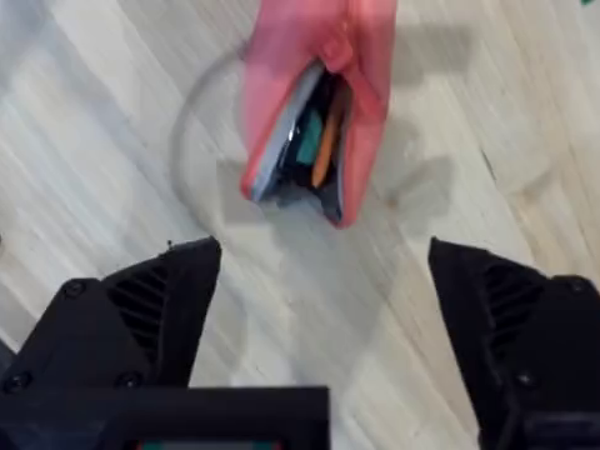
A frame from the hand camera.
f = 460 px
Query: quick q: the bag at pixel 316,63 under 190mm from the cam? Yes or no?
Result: no
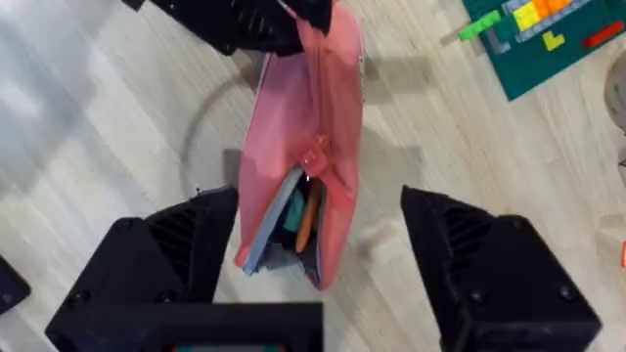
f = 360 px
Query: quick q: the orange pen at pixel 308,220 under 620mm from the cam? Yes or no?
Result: yes
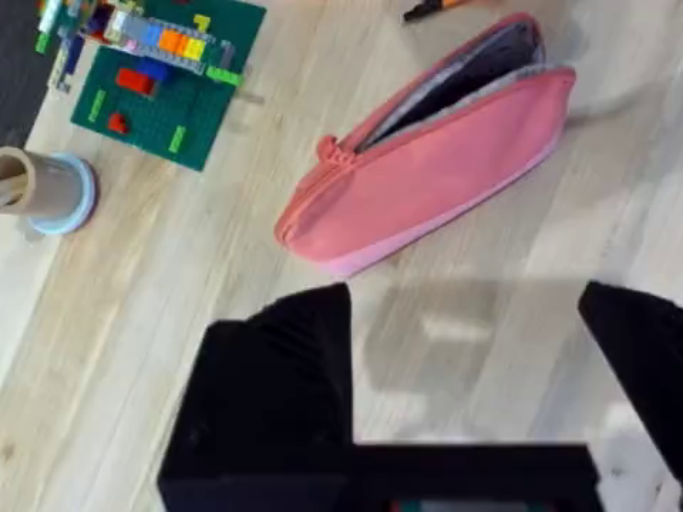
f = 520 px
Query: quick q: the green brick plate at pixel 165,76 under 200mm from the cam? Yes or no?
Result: no
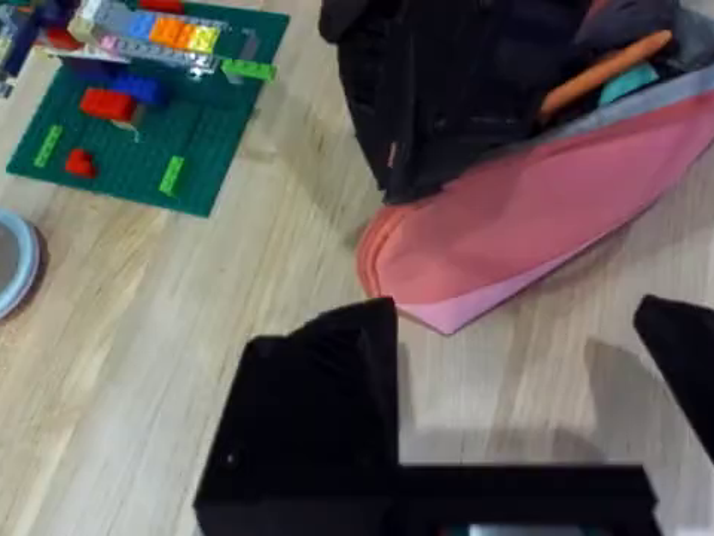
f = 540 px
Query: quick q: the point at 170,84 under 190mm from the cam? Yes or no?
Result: no
